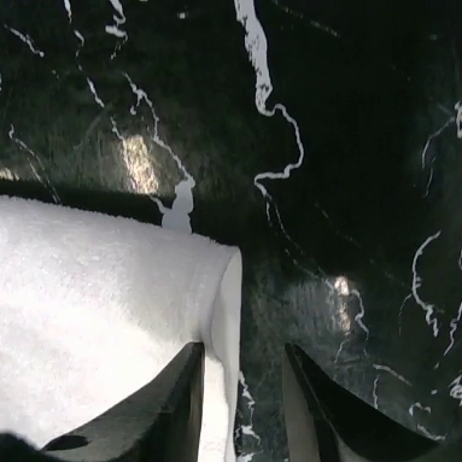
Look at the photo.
- Teleop check — nudging the hand 0.017 m forward, would it still be short of the towel @ x=13, y=315? (yes/no)
- yes
- The towel @ x=13, y=315 sideways from the fingers: how far? Use meters. Answer in a sentence.
- Centering the tool tip on the towel @ x=13, y=315 calls for a sideways translation of 0.087 m to the left.
